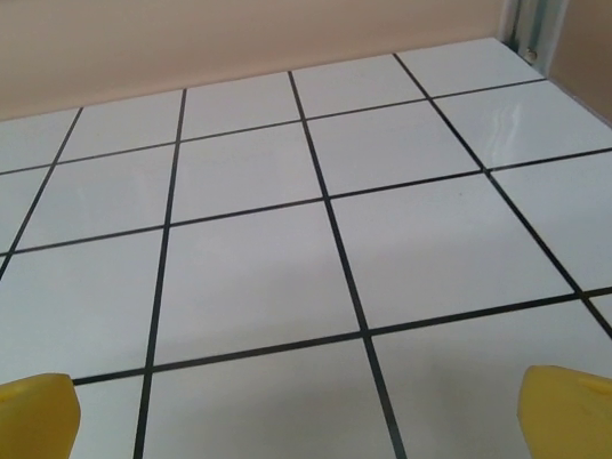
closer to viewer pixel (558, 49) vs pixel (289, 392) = Pixel (289, 392).
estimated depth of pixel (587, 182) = 27 cm.
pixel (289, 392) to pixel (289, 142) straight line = 20 cm.
